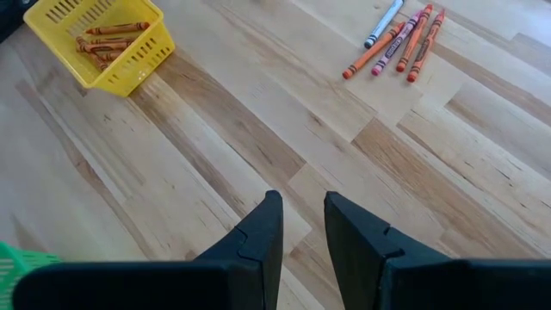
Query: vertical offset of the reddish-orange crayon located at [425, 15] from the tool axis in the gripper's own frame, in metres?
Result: Up by 0.092 m.
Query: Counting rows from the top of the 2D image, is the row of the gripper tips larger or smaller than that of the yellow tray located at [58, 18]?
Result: Larger.
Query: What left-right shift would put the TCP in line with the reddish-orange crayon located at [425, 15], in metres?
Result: Right by 0.148 m.
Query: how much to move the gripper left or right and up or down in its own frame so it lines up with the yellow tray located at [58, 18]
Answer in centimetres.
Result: Left by 29.2 cm / up by 9.5 cm.
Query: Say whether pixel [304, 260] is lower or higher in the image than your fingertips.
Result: Lower.
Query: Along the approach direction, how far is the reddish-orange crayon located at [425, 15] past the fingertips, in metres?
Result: Approximately 0.243 m.
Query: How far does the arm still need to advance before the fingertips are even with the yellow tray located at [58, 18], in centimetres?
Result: Approximately 28.9 cm.
